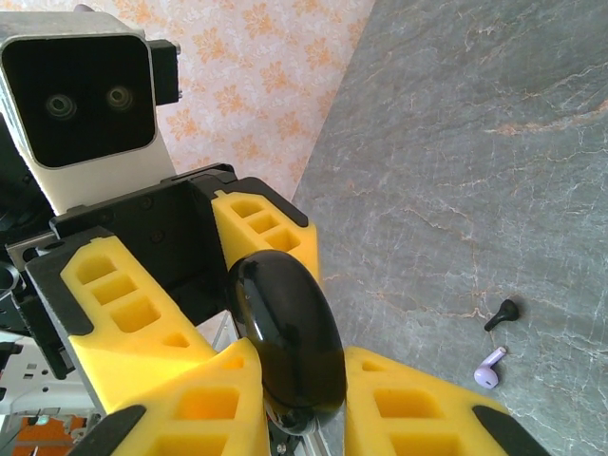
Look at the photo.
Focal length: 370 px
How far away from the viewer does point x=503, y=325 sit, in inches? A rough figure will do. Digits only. 11
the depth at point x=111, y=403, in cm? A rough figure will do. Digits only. 9
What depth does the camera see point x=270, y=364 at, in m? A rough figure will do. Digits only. 0.08
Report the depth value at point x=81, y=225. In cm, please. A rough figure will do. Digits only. 14
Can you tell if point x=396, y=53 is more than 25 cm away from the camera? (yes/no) yes
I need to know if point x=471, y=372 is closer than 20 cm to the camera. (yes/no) no
